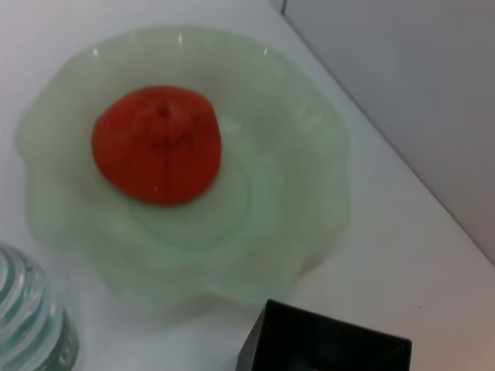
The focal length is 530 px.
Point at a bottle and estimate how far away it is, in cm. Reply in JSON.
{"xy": [16, 332], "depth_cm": 22.4}
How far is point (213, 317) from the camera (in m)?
0.356
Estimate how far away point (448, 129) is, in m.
0.367
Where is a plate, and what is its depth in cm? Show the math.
Pixel: (296, 175)
Opposite edges: (27, 175), (348, 157)
Apparent size = √((348 - 27)² + (175 - 157)²) = 322 px
Physical size ≈ 22.3 cm
Depth = focal length × physical size / apparent size = 530 × 22.3 / 322 = 36.7 cm
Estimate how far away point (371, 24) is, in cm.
38.3
